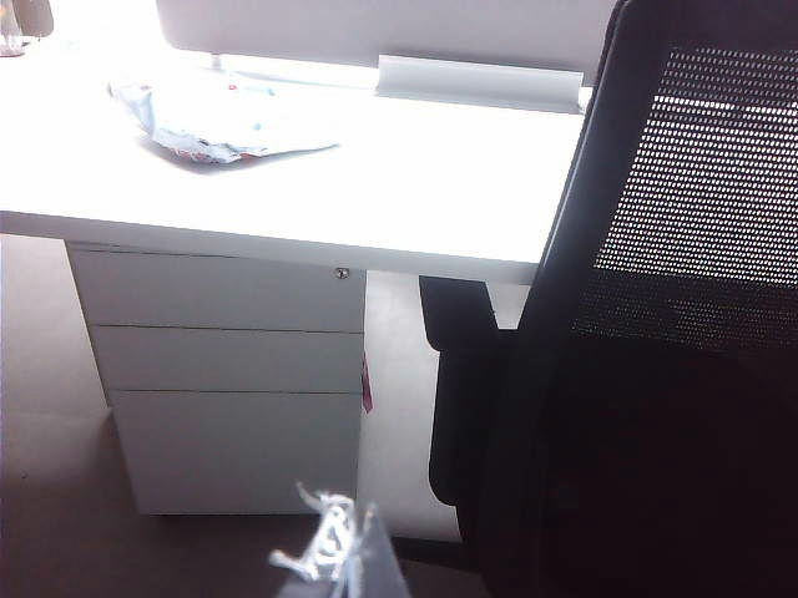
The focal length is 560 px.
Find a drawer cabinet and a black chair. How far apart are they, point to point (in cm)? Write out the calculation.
Drawer cabinet: at (223, 374), depth ≈ 87.6 cm
Black chair: at (662, 374), depth ≈ 49.5 cm
Gap across the image ≈ 51.0 cm
Depth gap = 87.6 - 49.5 = 38.1 cm
Distance = √(gap across the image² + depth gap²) = √(51.0² + 38.1²) = 63.7 cm
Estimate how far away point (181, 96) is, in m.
0.685
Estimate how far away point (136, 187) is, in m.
0.572
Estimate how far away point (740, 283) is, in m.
0.439
